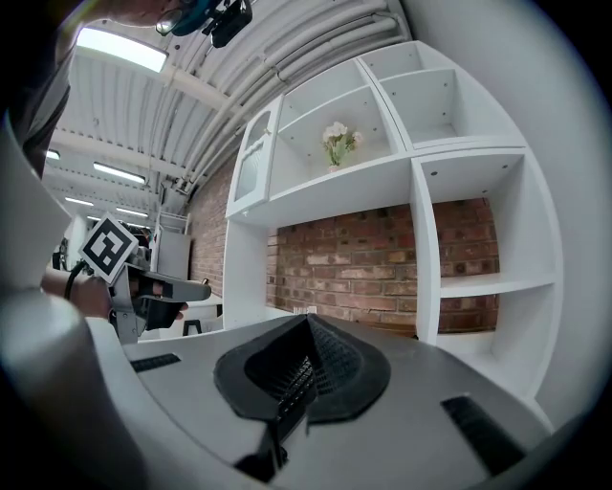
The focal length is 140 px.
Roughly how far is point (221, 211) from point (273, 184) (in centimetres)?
134.8

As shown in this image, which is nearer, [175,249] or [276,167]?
[276,167]

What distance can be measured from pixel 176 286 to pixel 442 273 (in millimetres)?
664

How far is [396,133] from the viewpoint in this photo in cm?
24.9

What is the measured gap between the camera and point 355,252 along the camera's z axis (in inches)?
22.99

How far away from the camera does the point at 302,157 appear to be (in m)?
0.656

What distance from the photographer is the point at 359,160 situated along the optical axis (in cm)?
53.6

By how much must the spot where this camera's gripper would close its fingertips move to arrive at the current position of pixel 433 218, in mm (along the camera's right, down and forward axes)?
(222, -94, 95)

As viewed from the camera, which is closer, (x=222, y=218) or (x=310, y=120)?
(x=310, y=120)

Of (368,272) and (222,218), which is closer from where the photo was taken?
(368,272)

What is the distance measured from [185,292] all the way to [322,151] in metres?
0.718

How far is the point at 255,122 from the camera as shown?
2.189ft

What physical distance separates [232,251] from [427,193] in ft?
2.344

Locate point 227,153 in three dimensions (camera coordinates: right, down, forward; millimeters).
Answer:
(-1183, -1303, 1758)

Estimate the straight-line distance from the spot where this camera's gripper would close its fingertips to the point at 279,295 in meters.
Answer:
0.748

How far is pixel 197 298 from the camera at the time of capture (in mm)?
170

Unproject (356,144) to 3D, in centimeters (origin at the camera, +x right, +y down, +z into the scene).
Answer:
(17.2, -35.6, 44.9)

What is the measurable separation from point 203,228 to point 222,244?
2.889 ft

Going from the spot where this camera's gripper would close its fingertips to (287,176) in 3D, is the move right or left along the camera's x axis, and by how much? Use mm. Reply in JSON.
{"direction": "left", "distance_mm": 77}

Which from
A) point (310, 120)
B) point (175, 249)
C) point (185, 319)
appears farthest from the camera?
point (175, 249)

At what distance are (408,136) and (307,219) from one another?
47.4cm

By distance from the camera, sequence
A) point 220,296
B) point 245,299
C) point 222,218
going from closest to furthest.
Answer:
point 245,299
point 220,296
point 222,218

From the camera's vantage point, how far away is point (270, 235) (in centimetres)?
91.4

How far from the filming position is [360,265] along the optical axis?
564mm

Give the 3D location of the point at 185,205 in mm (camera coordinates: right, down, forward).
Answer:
(-3143, -960, 2985)

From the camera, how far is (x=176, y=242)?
1.885 meters

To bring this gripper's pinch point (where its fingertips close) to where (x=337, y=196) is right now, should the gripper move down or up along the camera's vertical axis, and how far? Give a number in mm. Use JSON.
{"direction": "up", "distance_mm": 193}
